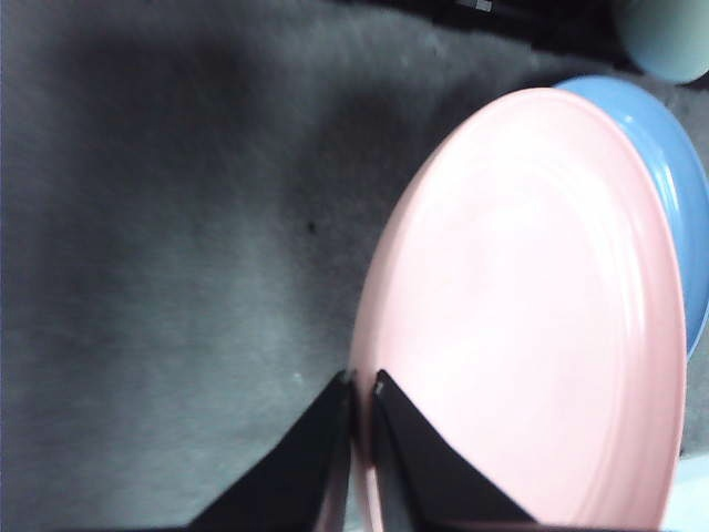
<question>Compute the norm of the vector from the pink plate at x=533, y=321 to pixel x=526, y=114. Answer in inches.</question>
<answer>3.2</answer>
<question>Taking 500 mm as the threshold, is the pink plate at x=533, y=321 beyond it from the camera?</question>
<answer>No</answer>
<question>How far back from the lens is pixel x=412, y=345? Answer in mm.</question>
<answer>165</answer>
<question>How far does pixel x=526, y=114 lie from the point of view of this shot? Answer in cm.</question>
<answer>18.1</answer>
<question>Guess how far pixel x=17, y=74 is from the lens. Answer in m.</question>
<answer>0.193</answer>
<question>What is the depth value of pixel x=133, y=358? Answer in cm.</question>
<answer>21.0</answer>
